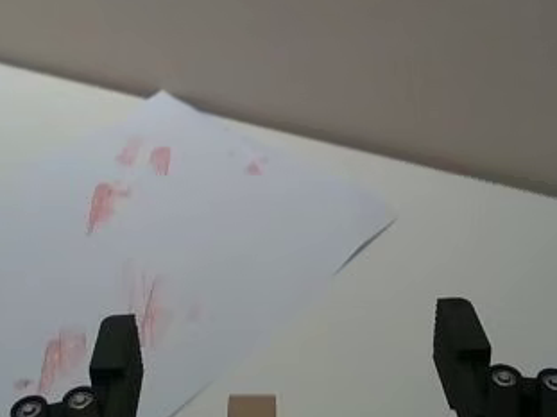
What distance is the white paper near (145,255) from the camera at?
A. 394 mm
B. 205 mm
A.

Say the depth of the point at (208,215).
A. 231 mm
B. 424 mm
B.

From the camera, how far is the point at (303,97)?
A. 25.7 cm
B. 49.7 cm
B.

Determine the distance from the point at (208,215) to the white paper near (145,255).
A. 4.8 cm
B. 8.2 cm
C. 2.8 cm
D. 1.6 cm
A.

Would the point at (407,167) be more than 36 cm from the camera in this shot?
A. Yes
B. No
A.

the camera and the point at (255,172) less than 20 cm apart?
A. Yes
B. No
B.

